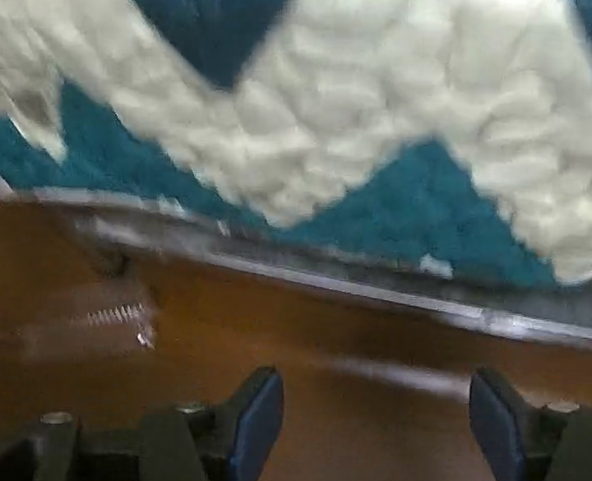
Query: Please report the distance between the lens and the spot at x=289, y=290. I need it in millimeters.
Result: Roughly 550 millimeters
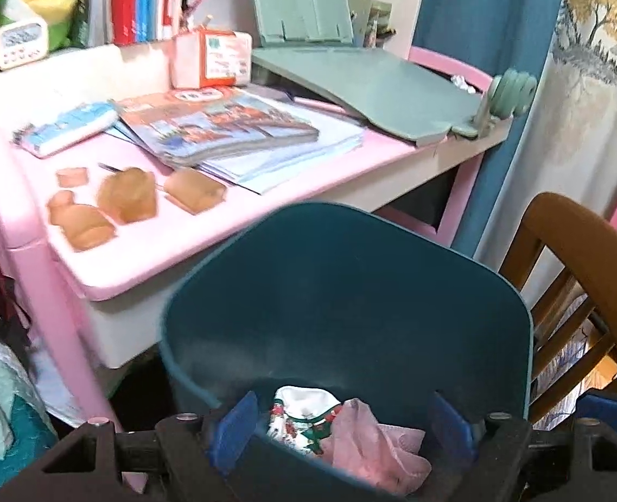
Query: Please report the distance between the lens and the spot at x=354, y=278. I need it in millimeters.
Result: Roughly 382 millimeters
